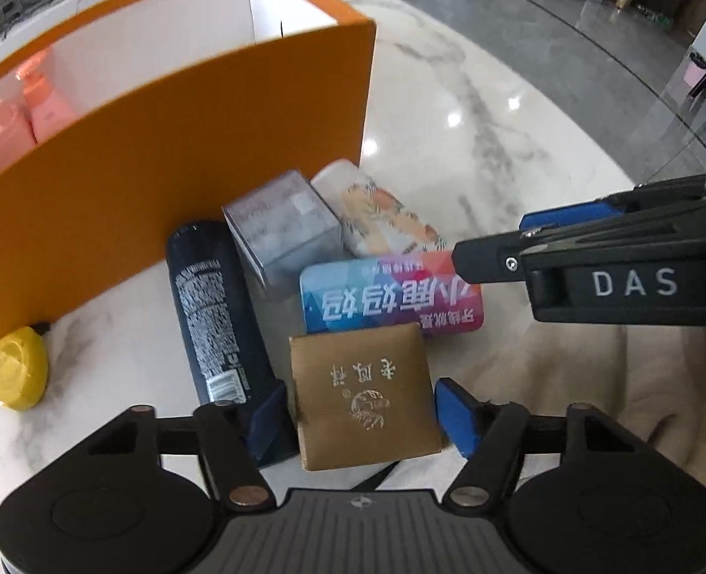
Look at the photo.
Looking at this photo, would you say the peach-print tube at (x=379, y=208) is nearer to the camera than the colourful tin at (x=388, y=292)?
No.
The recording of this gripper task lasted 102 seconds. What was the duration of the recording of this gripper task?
102 seconds
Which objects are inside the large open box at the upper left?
Pink bottles
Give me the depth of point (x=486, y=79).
It's 0.315m away.
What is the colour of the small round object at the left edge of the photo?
Yellow
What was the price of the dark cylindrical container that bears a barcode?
The photo does not show its price.
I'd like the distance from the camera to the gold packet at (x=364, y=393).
Its depth is about 0.134m.
